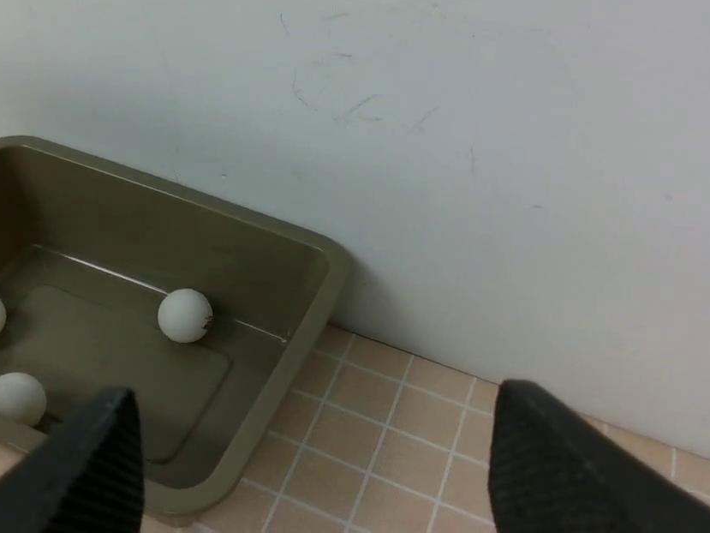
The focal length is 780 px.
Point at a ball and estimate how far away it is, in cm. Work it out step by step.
Pixel: (183, 308)
Edges: (173, 339), (195, 290)
Apparent size = √((195 − 173)² + (339 − 290)²) = 54 px
Physical size ≈ 3.9 cm
Depth = focal length × physical size / apparent size = 780 × 3.9 / 54 = 56.3 cm
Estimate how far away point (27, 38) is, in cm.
54.9
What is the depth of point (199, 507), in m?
0.401
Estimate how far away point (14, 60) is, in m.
0.568
